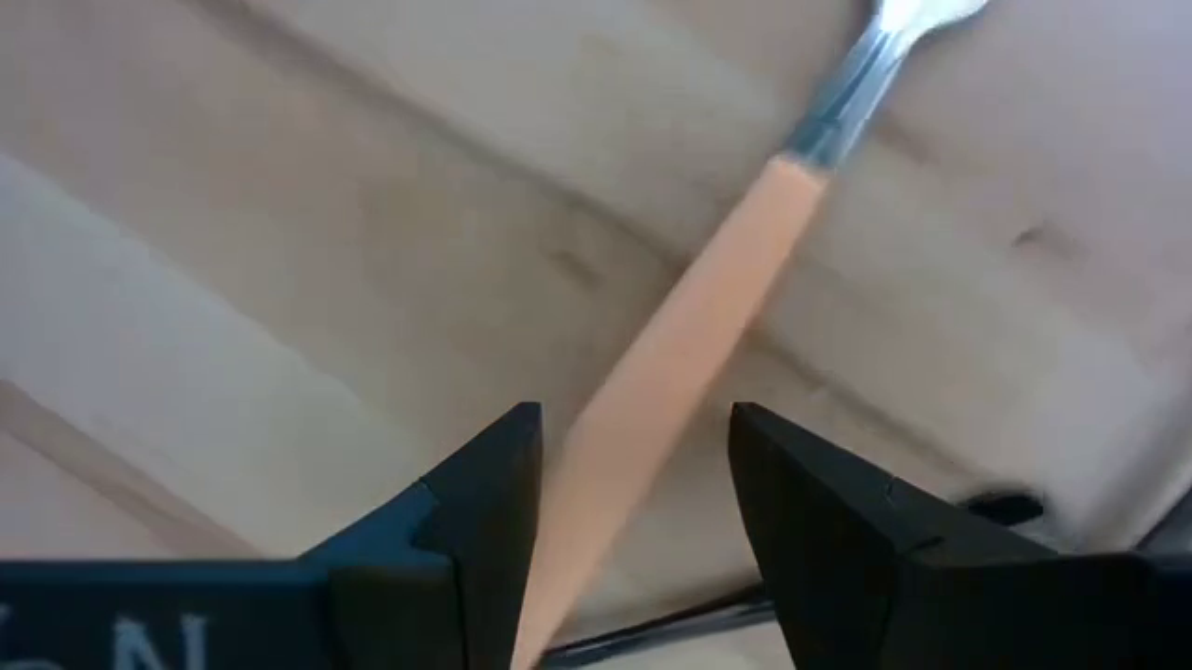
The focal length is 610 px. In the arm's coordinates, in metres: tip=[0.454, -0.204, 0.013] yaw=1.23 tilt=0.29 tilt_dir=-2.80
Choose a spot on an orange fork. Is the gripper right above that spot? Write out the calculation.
Orange fork: pixel (693, 354)
Where the gripper would land: (652, 438)
Offset right in the image ~ 0.007 m
Offset up in the image ~ 0.016 m
Image right, in the arm's axes = (cos(yaw), sin(yaw)) = (cos(1.23), sin(1.23)) = (0.334, 0.942)
Image up, in the arm's axes = (-sin(yaw), cos(yaw)) = (-0.942, 0.334)
Move = offset right * image right + offset up * image up = 0.007 * (0.334, 0.942) + 0.016 * (-0.942, 0.334) = (-0.013, 0.012) m
New position = tip + move = (0.454, -0.204) + (-0.013, 0.012) = (0.441, -0.192) m
Distance to move = sqrt((-0.013)**2 + 0.012**2) = 0.018 m
Lined up (within 0.02 m)? 0.018 < 0.02, so yes
